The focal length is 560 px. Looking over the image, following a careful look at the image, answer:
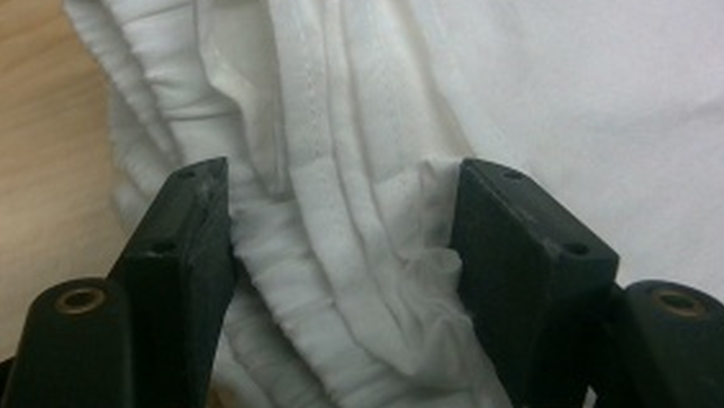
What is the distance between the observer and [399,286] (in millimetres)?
93

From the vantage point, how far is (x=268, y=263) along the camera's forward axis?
91mm

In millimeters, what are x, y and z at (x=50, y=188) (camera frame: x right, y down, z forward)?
(-80, -4, 135)

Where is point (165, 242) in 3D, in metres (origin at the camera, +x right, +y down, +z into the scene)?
(-0.026, 0.005, 0.072)

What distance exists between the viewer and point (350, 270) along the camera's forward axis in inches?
3.61

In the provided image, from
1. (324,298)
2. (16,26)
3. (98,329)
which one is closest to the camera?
(98,329)

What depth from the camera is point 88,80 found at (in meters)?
0.15

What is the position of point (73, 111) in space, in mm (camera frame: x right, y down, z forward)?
(-80, -26, 146)

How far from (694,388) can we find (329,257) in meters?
0.05

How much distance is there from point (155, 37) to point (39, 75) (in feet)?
0.24

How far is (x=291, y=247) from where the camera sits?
3.63 inches

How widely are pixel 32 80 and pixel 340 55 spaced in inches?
3.95

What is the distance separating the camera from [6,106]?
0.462ft

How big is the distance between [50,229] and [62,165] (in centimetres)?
1.8

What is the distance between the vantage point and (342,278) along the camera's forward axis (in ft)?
0.30

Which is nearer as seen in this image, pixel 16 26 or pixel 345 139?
pixel 345 139

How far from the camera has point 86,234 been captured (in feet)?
0.43

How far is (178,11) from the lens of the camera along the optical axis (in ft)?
0.34

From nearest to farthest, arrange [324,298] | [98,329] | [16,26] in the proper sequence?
[98,329]
[324,298]
[16,26]

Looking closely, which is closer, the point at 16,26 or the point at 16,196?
the point at 16,196

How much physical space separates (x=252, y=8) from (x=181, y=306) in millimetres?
61

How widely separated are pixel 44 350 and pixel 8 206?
0.306 feet

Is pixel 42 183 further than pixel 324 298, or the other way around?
pixel 42 183
